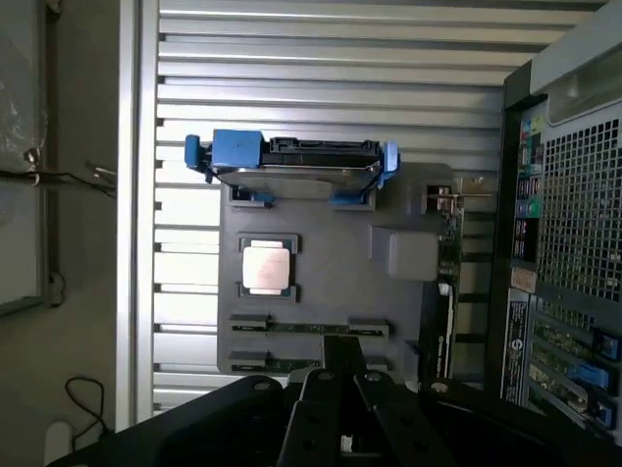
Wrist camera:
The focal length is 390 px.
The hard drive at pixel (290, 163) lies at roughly 8.4 inches from the camera.
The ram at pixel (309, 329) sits 14.3 inches from the camera.
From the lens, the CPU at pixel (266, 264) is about 13.8 inches away.
